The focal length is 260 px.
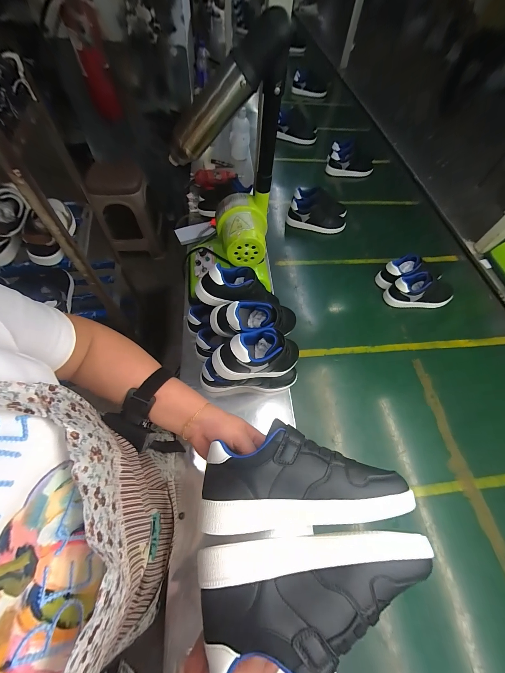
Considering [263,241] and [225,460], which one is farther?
[263,241]

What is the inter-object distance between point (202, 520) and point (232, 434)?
0.308 ft

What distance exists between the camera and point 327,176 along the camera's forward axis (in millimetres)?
1175

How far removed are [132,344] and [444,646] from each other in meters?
0.728

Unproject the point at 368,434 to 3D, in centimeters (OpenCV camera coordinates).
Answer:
(27.6, 23.1, 61.1)

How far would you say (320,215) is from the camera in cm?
93.4

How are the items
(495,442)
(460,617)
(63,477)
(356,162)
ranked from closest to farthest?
(63,477) < (460,617) < (495,442) < (356,162)

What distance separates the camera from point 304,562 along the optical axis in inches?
9.45

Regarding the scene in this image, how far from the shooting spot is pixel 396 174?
1215 mm

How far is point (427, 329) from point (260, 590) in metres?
1.127

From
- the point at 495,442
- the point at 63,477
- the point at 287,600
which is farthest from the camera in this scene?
the point at 495,442

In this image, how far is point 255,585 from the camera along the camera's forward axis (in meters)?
0.226

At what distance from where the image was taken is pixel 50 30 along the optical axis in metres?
1.099

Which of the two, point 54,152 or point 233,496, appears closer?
point 233,496

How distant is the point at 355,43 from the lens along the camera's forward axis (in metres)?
1.875

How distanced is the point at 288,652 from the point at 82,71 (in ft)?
6.297

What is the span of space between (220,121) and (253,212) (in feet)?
0.630

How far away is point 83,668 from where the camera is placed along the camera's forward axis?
14.8cm

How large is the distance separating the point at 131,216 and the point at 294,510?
1768mm

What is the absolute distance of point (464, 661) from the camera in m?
0.438

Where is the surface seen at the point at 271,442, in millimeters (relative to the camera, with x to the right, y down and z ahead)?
(21, 116, 285)

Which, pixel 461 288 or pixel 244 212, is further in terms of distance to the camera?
pixel 461 288

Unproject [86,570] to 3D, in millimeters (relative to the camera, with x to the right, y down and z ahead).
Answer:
(-114, 160, 177)
